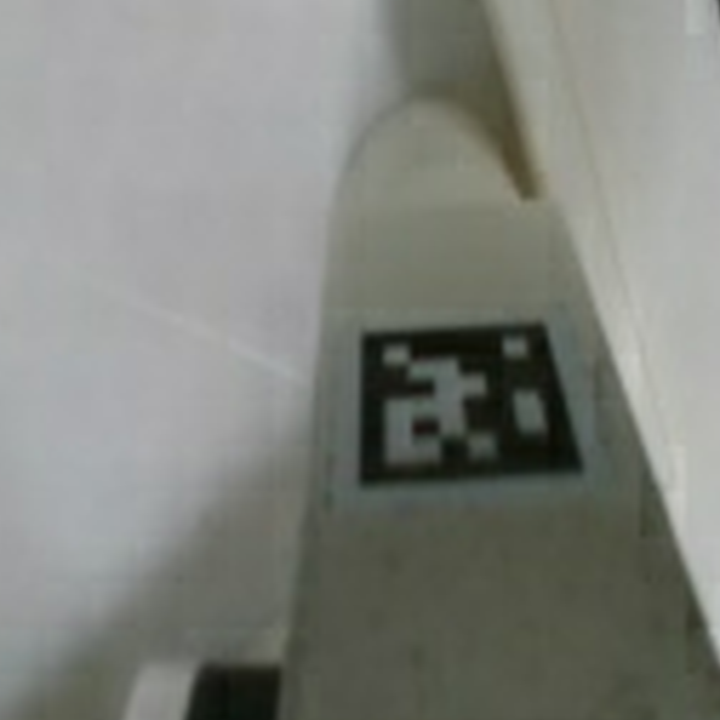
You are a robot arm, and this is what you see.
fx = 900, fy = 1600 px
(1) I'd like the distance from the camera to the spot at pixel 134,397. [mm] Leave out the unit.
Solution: 153
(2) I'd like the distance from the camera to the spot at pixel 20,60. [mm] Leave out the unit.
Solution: 141
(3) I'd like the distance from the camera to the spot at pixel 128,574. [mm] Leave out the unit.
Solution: 159
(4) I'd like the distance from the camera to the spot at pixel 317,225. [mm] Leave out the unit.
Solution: 148
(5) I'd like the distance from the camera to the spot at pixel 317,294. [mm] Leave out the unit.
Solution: 151
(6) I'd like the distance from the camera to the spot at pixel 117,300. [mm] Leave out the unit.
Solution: 149
